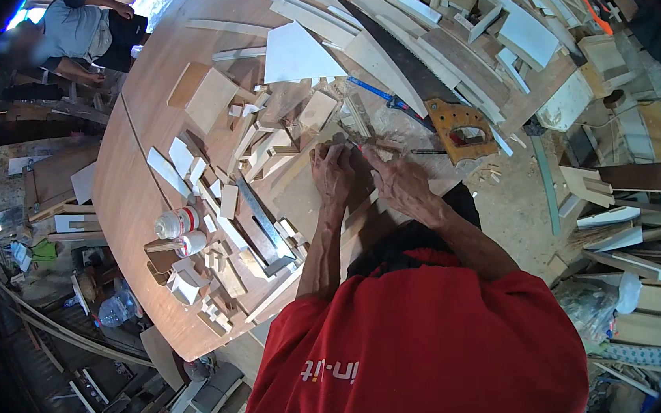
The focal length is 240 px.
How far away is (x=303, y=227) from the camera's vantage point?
566 mm

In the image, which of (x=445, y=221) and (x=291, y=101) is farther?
(x=291, y=101)

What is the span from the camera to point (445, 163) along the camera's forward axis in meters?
0.462

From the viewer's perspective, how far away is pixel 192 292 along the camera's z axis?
26.28 inches

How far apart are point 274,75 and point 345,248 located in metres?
0.444

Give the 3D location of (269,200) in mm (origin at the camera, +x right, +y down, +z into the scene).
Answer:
(-152, -14, 589)

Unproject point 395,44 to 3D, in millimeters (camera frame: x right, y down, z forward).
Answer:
(127, -324, 394)

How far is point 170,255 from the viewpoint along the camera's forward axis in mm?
696

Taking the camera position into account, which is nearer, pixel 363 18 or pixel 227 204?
pixel 363 18

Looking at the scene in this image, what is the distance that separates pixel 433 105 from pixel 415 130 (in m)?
0.077

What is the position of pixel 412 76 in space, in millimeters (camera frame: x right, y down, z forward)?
(156, -251, 402)

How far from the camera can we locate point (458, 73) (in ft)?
1.209

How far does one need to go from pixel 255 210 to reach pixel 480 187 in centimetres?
112.9

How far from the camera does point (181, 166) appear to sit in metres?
0.609

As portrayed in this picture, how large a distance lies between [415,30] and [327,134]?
1.033 ft

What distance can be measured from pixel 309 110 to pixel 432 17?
370mm

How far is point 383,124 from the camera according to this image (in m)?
0.485

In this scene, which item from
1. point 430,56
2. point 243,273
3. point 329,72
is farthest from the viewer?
point 243,273

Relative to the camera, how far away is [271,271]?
0.616 meters

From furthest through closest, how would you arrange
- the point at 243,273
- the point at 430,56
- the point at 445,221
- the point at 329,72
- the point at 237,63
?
the point at 243,273 → the point at 237,63 → the point at 329,72 → the point at 430,56 → the point at 445,221

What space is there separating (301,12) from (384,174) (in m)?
0.471

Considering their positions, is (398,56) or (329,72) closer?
(398,56)

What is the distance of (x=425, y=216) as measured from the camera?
14.22 inches
